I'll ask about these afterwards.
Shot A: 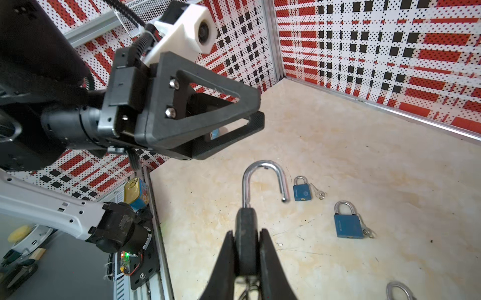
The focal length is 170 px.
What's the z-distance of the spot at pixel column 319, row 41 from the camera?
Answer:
23.4in.
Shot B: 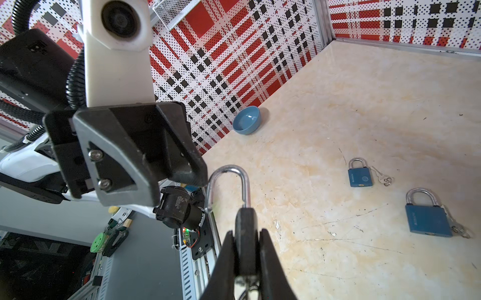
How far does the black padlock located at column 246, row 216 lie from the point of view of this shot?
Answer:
3.4in.
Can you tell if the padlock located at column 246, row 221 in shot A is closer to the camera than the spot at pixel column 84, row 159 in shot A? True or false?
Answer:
True.
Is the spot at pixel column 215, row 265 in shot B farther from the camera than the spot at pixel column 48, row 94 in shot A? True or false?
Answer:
False.
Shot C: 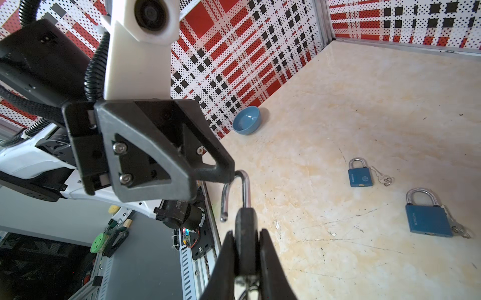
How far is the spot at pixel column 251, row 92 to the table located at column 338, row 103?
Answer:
14.0in.
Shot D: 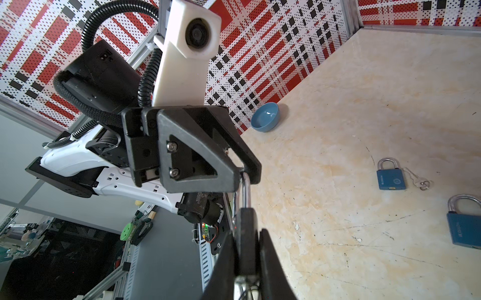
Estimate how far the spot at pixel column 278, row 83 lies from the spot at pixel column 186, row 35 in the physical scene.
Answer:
25.1in.
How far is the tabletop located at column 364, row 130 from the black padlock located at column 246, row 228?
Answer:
17.5in.
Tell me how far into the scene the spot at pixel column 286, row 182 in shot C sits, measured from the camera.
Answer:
17.5in.
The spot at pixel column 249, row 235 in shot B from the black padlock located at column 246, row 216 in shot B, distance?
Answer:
0.4in.
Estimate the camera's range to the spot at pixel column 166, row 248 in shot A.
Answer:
17.3in.
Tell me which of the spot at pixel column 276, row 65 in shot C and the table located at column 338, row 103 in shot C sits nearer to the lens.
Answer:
The table located at column 338, row 103 in shot C.
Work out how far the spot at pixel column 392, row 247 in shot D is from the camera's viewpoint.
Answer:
10.9in.
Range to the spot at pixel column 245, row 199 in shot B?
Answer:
3.8in.
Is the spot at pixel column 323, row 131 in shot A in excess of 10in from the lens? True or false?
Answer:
True.
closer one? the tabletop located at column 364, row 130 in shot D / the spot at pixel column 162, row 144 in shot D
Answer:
The spot at pixel column 162, row 144 in shot D.
